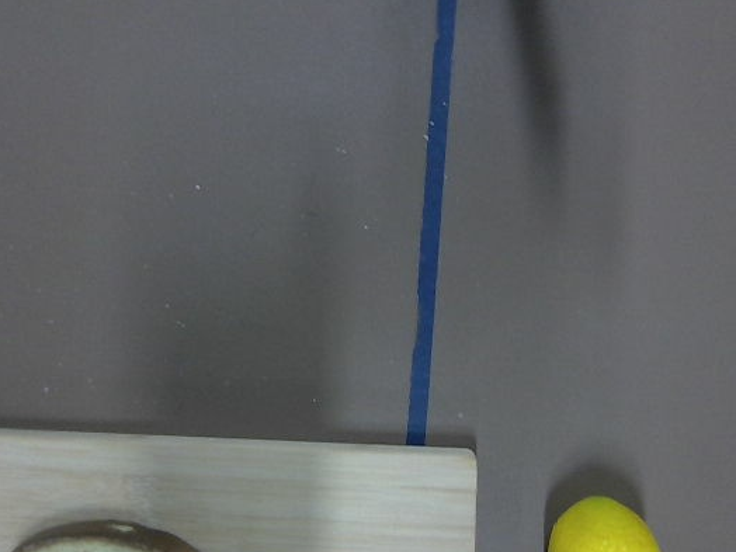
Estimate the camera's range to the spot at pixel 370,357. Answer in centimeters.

34 centimeters

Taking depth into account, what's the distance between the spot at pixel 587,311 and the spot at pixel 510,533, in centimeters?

12 centimeters

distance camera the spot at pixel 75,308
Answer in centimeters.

35 centimeters

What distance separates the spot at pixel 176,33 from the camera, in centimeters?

36 centimeters

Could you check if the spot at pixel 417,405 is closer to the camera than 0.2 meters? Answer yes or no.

no

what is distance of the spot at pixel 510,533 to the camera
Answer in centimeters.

33 centimeters

